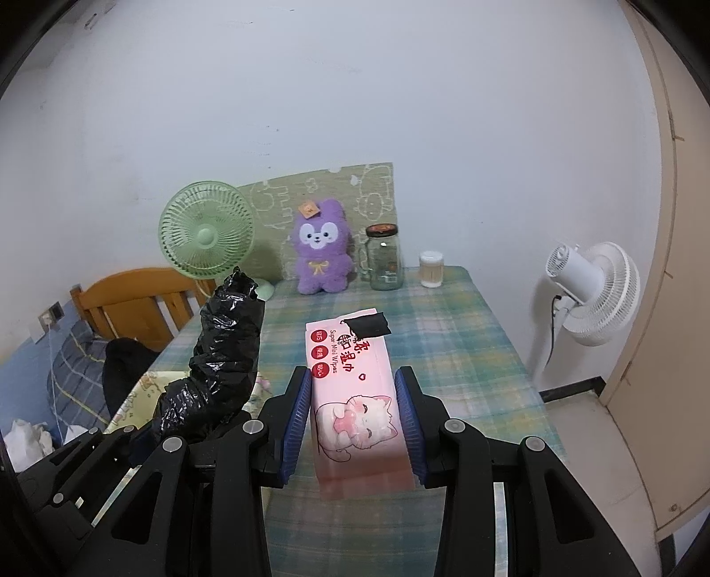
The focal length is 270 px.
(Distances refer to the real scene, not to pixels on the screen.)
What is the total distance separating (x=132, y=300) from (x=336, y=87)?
0.998 metres

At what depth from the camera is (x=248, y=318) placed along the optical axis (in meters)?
0.122

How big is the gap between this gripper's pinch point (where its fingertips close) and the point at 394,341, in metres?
0.340

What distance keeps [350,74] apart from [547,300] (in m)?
0.870

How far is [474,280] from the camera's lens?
71.9 centimetres

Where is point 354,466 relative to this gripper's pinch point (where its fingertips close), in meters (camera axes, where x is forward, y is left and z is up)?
(-0.032, 0.001, -0.029)

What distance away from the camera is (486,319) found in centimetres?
47.2

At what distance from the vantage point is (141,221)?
26.38 inches

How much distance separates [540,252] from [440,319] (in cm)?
45.9

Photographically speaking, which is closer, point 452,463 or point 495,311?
point 452,463

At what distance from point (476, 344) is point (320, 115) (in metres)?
0.600

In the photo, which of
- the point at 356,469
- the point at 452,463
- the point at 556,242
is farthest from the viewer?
the point at 556,242

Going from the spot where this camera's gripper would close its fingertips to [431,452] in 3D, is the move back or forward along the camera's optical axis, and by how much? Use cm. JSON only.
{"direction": "back", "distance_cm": 6.0}

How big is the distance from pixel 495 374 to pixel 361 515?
0.267 m

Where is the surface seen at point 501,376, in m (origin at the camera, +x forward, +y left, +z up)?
(0.348, -0.217, -0.104)

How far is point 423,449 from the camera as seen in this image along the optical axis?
0.071 meters

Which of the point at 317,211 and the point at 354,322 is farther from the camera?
the point at 317,211

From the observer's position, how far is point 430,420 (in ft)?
0.267

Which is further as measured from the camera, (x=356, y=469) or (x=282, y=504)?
(x=282, y=504)

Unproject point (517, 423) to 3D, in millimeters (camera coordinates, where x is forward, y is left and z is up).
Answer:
(274, -205, -147)

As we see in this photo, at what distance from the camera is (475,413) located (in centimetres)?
30.4

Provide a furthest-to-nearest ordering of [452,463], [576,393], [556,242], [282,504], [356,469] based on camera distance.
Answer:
1. [576,393]
2. [556,242]
3. [282,504]
4. [356,469]
5. [452,463]

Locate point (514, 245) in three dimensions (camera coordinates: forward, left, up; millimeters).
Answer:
(657, -451, 169)

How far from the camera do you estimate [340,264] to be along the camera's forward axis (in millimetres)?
626

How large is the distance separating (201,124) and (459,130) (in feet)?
2.193

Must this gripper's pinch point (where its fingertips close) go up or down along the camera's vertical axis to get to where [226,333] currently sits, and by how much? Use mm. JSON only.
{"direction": "up", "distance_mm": 24}

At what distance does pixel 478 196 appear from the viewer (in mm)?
605
